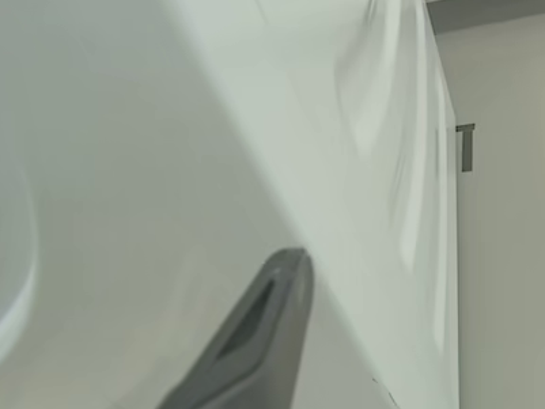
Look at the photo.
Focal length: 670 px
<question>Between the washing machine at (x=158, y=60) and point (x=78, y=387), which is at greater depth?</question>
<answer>That would be point (x=78, y=387).</answer>
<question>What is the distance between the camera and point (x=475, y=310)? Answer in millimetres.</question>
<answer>It's 526 mm away.</answer>
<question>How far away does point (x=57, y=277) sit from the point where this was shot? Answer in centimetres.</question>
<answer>I'd estimate 27.4 cm.</answer>
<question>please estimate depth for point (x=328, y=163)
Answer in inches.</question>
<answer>The depth is 10.8 in.</answer>
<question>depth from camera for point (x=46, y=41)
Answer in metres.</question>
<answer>Its depth is about 0.197 m.</answer>
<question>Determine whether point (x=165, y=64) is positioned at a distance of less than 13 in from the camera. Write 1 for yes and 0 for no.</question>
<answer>1</answer>
